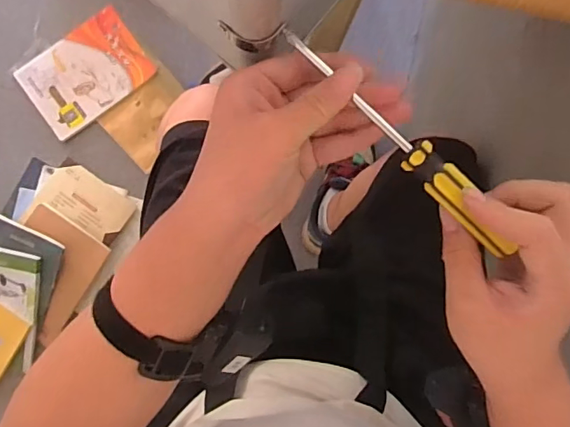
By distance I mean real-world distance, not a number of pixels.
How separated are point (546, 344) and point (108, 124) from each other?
3.119 ft

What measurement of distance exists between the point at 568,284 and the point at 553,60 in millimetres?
326

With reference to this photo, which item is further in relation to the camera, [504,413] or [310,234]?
[310,234]

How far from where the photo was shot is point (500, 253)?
0.28m

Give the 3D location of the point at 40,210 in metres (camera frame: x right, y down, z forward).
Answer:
(-0.482, -0.006, 0.995)

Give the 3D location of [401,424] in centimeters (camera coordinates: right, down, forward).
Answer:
(10.6, 19.3, 46.0)

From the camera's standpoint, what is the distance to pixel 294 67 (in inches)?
11.47

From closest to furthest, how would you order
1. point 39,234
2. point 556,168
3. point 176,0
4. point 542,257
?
point 542,257 < point 176,0 < point 556,168 < point 39,234

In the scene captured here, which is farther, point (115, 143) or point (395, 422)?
point (115, 143)

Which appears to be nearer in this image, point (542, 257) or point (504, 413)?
point (542, 257)

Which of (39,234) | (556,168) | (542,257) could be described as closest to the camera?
(542,257)

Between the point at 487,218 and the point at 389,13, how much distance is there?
0.90 meters

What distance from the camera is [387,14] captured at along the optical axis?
1060 mm

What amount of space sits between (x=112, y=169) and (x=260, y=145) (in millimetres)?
864

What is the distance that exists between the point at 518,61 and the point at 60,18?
3.074 ft

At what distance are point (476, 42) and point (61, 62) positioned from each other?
0.80 meters

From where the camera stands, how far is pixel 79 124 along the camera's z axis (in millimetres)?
1039

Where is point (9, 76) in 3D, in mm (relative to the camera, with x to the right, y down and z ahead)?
(-564, -281, 1036)

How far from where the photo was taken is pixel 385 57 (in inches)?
43.34

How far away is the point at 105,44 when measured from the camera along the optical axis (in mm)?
1039

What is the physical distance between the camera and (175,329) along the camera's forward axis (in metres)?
0.32

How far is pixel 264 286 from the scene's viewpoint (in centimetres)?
52.1

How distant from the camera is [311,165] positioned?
319 millimetres
